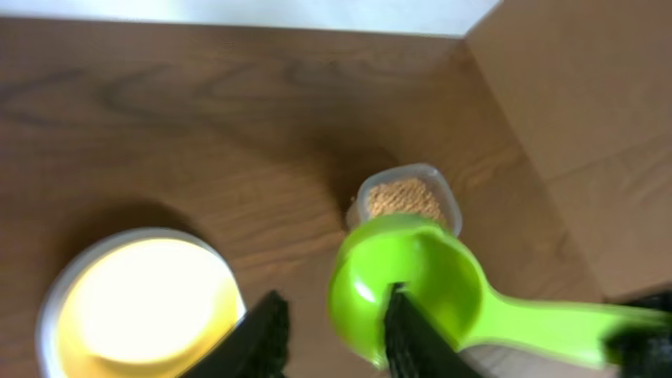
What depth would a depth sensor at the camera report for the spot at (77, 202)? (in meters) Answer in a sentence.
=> From where the picture was taken, the spot at (77, 202) is about 0.318m away.
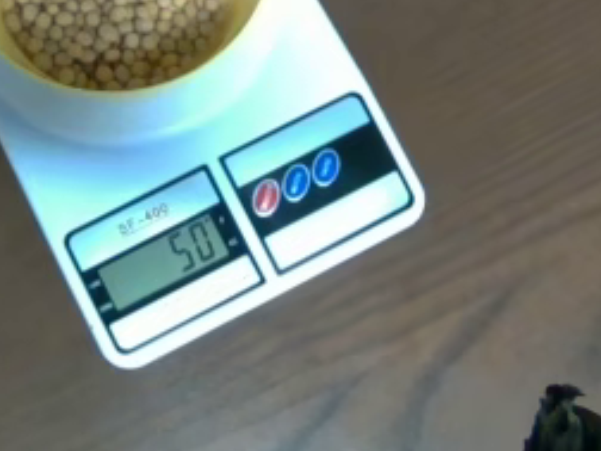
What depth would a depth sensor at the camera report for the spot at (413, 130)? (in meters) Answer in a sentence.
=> From where the picture was taken, the spot at (413, 130) is about 0.365m away.
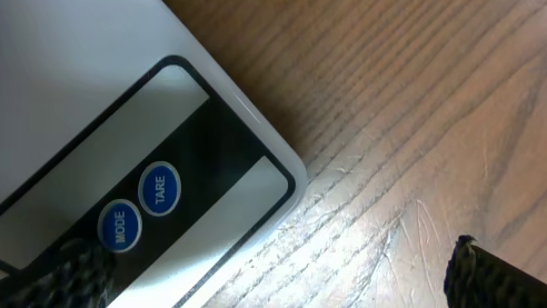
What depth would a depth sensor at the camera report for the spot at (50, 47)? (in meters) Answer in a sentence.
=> From where the picture was taken, the spot at (50, 47) is about 0.081m away.
